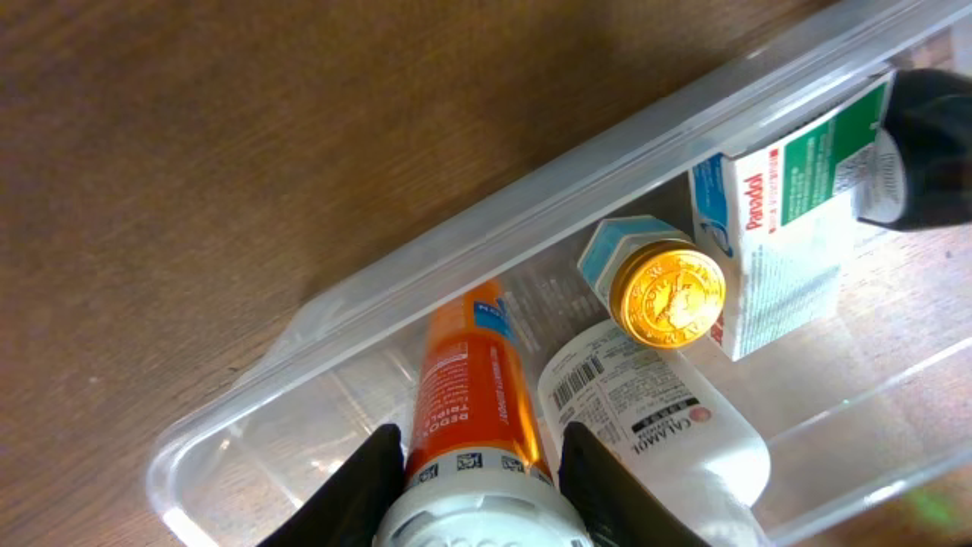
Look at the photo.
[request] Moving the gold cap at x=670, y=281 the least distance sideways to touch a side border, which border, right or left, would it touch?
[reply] right
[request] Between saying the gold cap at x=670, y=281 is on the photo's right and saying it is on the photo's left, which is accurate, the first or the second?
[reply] the first
